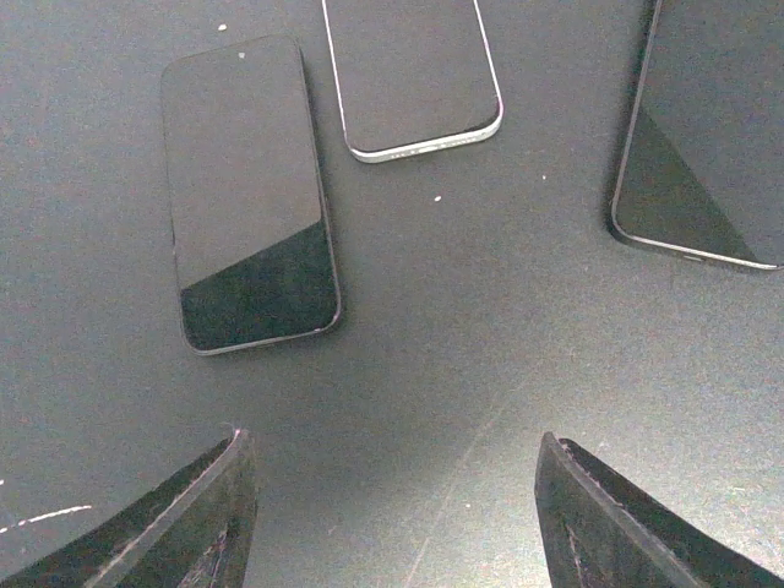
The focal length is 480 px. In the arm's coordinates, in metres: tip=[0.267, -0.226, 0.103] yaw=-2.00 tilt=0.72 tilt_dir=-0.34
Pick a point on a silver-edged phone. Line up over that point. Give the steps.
Silver-edged phone: at (409, 74)
Spot straight below the gripper: (418, 447)
Offset right in the picture: about -0.003 m
Offset up in the picture: about 0.165 m
Picture right, in the arm's axes = (cos(yaw), sin(yaw)) = (cos(-2.00), sin(-2.00)) = (-0.416, -0.909)
Picture up, in the arm's axes = (-sin(yaw), cos(yaw)) = (0.909, -0.416)
Move = offset right * picture right + offset up * picture up = -0.003 * (-0.416, -0.909) + 0.165 * (0.909, -0.416) = (0.151, -0.066) m
Target = tip + move = (0.267, -0.226) + (0.151, -0.066) = (0.418, -0.292) m
Length of the move = sqrt(0.151^2 + (-0.066)^2) = 0.165 m
Lined up already (within 0.02 m)? 0.165 >= 0.02, so no
